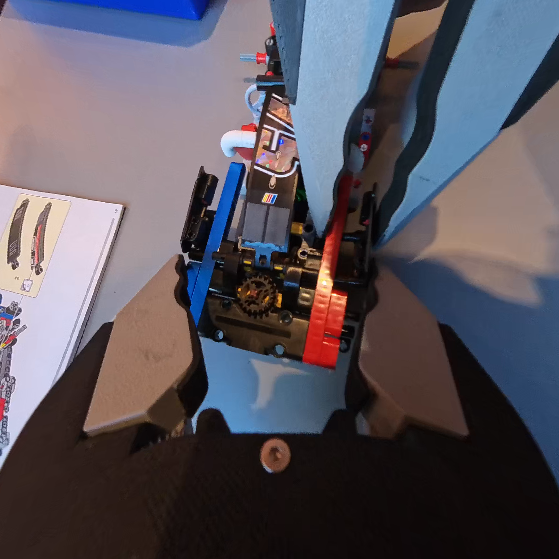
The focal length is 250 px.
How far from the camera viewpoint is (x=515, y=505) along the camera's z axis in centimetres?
4.7

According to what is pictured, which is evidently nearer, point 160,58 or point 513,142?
point 513,142

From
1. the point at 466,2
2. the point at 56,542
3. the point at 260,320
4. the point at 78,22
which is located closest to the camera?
the point at 56,542

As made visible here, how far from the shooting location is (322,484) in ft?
0.152

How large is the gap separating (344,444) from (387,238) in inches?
3.74

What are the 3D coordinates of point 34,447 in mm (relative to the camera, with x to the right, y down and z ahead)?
(-53, 36, 54)

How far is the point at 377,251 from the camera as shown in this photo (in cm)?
17.5

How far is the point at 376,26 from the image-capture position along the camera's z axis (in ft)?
0.241

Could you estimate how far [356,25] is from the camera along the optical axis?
0.074m

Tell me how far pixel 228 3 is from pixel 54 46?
0.616 feet

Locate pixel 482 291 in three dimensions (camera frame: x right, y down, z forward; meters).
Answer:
(0.127, 0.008, 0.161)

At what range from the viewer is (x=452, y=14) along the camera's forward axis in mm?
72

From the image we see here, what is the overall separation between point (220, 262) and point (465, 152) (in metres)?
0.116

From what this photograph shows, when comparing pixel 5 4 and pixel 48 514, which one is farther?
pixel 5 4

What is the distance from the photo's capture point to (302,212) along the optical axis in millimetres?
140

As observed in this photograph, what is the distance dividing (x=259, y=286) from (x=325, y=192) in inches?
2.12

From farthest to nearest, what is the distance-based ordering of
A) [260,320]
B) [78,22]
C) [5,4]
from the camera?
[5,4]
[78,22]
[260,320]

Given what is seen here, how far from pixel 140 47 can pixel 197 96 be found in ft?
0.293

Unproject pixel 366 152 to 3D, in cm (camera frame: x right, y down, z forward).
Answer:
(5.8, -8.5, 17.1)

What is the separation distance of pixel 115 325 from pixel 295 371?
0.378ft

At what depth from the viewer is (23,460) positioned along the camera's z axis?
0.052 meters

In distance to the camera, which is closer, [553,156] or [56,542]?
[56,542]

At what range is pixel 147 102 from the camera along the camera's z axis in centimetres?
22.8
